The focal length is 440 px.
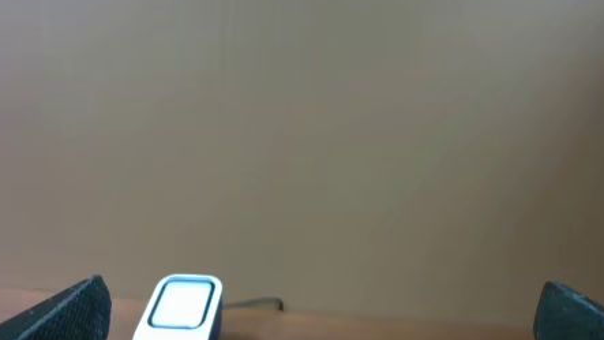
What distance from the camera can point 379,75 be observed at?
597mm

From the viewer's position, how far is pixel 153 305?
22.89 inches

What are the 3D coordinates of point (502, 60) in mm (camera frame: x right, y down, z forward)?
(269, -146, 570)

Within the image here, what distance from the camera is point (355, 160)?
634 millimetres

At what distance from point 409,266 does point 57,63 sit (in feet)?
1.959

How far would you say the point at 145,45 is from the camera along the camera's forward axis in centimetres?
62.6

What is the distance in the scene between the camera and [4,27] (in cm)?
64.6

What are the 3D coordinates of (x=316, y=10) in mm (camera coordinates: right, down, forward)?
(21, -216, 584)

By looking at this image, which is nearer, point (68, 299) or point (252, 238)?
point (68, 299)

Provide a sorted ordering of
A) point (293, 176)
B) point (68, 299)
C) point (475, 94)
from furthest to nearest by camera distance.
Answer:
point (293, 176) → point (475, 94) → point (68, 299)

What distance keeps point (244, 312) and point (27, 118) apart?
1.449 feet

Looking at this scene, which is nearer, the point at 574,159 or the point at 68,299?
the point at 68,299

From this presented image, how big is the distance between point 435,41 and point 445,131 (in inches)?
4.89

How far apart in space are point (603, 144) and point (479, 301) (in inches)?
11.19

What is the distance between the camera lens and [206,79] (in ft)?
2.064

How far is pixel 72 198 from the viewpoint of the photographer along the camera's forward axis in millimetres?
709

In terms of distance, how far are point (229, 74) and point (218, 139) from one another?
0.097m

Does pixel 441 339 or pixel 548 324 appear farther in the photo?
pixel 441 339

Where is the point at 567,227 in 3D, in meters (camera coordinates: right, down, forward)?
(0.379, 0.081, 0.615)

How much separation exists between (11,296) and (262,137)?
48.7cm

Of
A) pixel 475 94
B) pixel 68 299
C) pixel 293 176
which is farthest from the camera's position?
pixel 293 176

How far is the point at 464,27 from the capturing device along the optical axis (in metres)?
0.565

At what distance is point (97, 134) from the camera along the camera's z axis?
0.675m
